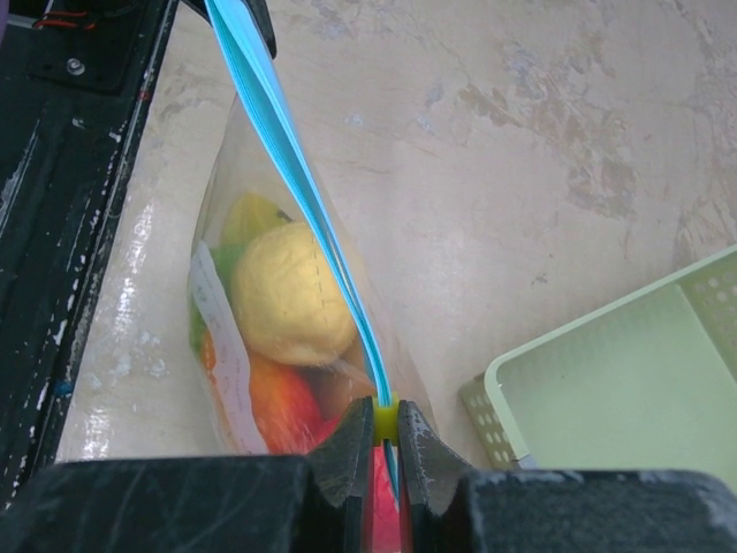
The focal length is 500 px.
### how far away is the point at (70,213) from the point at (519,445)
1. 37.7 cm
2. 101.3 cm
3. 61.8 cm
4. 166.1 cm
1. 37.7 cm

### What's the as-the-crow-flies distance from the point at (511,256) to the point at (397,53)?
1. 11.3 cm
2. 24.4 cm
2. 24.4 cm

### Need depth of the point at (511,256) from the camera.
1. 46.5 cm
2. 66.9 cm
1. 46.5 cm

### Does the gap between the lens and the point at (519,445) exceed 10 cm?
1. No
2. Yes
2. Yes

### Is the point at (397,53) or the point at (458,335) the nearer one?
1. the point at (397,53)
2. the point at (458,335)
2. the point at (458,335)

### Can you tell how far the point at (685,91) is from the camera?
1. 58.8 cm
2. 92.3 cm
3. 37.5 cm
1. 58.8 cm

